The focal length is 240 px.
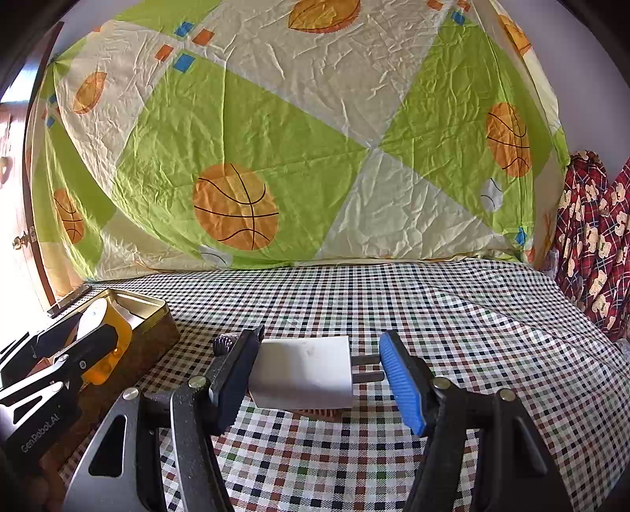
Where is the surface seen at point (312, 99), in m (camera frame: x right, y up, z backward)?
(-0.009, 0.273, -0.316)

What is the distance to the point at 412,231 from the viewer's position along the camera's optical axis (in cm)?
40.0

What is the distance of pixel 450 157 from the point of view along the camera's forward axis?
0.34 m

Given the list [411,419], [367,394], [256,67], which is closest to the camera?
[411,419]

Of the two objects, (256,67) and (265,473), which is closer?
(265,473)

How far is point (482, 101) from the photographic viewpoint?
29.4cm

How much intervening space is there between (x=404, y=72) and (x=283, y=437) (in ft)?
1.70

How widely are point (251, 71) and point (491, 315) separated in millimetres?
519

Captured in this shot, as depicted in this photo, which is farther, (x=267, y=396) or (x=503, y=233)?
(x=503, y=233)

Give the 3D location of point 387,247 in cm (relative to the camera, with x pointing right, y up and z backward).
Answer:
(12.3, 4.3, -41.7)

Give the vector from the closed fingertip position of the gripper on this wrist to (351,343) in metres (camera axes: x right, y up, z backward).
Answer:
(0.035, -0.042, -0.123)

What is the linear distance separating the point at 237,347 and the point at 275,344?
0.02 metres

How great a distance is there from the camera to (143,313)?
11.52 inches

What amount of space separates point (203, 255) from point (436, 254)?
1.469 ft

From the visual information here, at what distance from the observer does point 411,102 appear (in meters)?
0.31

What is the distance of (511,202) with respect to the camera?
36.0 cm

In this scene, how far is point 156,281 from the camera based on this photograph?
437 millimetres

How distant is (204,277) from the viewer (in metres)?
0.44

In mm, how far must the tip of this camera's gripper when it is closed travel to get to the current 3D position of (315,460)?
97

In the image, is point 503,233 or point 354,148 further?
point 503,233

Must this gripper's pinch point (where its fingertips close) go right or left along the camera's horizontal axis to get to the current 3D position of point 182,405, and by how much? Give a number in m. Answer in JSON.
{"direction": "left", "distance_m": 0.043}

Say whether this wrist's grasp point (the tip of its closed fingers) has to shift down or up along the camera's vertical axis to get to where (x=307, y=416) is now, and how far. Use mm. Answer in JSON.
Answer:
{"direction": "down", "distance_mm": 81}

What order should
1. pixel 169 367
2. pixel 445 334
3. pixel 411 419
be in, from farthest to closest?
pixel 445 334, pixel 169 367, pixel 411 419

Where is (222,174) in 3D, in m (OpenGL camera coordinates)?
(-0.160, 0.162, -0.361)

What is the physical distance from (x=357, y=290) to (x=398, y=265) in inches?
4.46

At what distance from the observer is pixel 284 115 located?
32.5cm

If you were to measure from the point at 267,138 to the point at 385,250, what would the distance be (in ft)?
0.92
